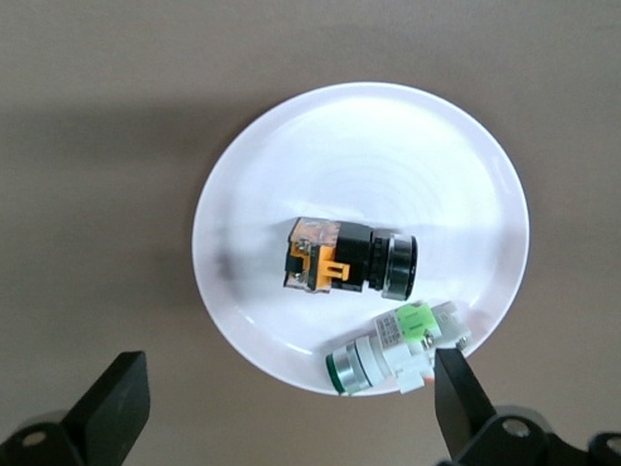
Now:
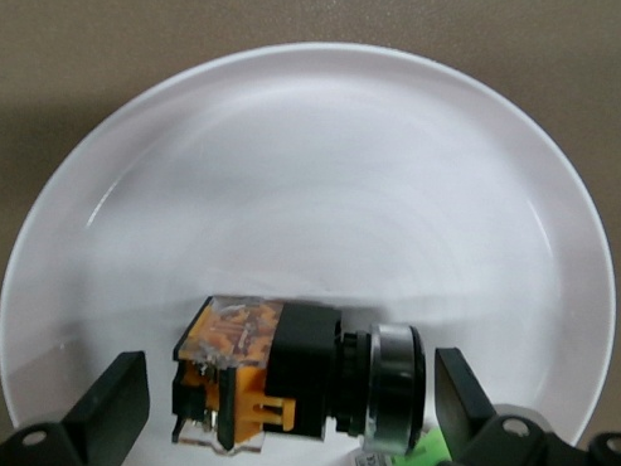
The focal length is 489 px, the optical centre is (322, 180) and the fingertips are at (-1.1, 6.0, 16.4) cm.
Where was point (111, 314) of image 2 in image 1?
[243, 224]
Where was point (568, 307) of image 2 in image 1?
[505, 235]
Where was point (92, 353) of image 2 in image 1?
[230, 246]
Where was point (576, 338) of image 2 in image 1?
[509, 253]
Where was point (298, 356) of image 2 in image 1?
[351, 243]
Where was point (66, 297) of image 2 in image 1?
[220, 213]
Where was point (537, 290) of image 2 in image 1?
[488, 224]
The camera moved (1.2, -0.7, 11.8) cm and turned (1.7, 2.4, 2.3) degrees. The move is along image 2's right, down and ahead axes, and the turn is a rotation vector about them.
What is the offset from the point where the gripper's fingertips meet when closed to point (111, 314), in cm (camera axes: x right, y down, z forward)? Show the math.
Match in image 1: (243, 224)
Lens distortion: small
Without the rotation = (243, 224) rotated by (-1.7, -2.4, -2.3) degrees = (224, 243)
Shift in x = 224 - 111 = 113 px
Pixels from centre = 224 - 322 = -98 px
Depth = (focal length · move right - pixels from centre · move ahead) / shift = (489 · 1.2 - (-98) · 11.8) / 113 = (586.8 - (-1156.4)) / 113 = 1743.2 / 113 = 15.4 cm
Right of the camera = (x - centre x) · depth / focal length = (111 - 322) · 15.4 / 489 = -6.6 cm
Down from the camera = (y - centre y) · depth / focal length = (314 - 180) · 15.4 / 489 = 4.2 cm
From the fingertips = (right, down, depth) - fingertips = (-6.6, 4.2, 15.4) - (-1.1, 6.0, 16.4) = (-5.5, -1.8, -1.0) cm
Between the fingers? no
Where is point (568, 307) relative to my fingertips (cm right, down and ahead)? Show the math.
Match in image 1: (505, 235)
Lens distortion: small
Without the rotation = (505, 235) rotated by (-1.7, -2.4, -2.3) degrees = (485, 242)
Shift in x = 485 - 568 = -83 px
Pixels from centre = 485 - 322 = 163 px
Depth = (focal length · move right - pixels from centre · move ahead) / shift = (489 · 1.2 - 163 · 11.8) / (-83) = (586.8 - 1923.4) / (-83) = -1336.6 / (-83) = 16.1 cm
Right of the camera = (x - centre x) · depth / focal length = (568 - 322) · 16.1 / 489 = 8.1 cm
Down from the camera = (y - centre y) · depth / focal length = (307 - 180) · 16.1 / 489 = 4.2 cm
From the fingertips = (right, down, depth) - fingertips = (8.1, 4.2, 16.1) - (-1.1, 6.0, 16.4) = (9.2, -1.8, -0.3) cm
Between the fingers? no
